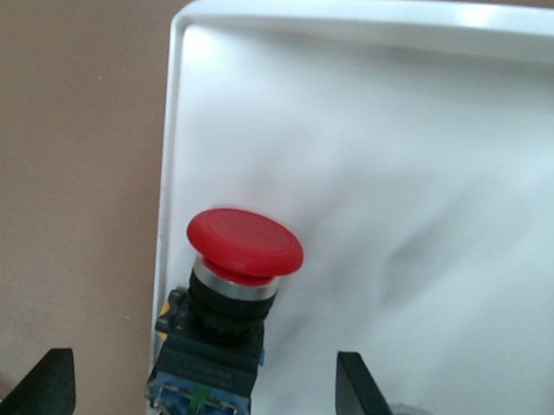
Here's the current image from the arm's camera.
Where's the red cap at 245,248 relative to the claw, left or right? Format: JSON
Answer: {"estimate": "right"}
